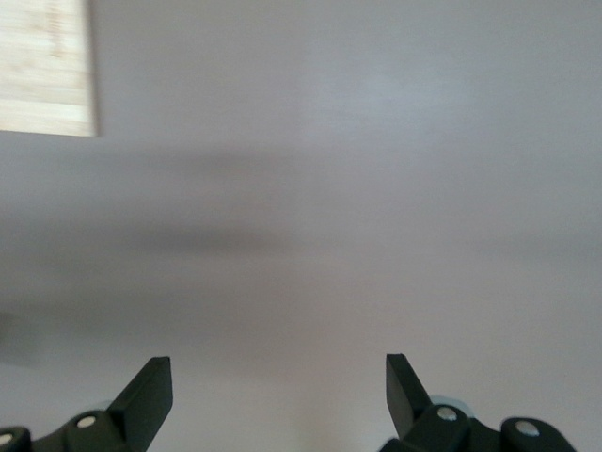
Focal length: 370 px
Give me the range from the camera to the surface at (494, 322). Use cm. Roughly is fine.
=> 51
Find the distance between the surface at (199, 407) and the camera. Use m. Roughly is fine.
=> 0.55
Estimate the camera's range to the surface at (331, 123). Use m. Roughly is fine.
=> 0.44
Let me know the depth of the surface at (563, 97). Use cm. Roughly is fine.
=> 43
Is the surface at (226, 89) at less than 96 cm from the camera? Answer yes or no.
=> yes
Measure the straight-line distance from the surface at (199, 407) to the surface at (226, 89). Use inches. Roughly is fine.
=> 18
